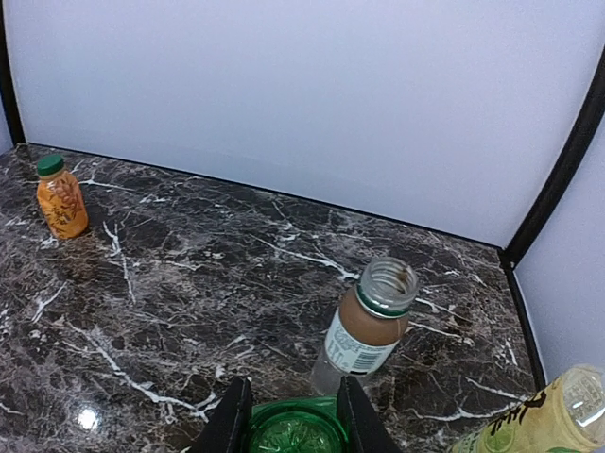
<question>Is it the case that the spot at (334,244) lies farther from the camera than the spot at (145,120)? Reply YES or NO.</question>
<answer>NO.</answer>
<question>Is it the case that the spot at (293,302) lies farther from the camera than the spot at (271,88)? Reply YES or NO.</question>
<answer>NO.</answer>
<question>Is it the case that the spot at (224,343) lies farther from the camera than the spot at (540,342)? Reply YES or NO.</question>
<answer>NO.</answer>
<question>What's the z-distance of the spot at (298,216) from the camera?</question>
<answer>506 mm.</answer>
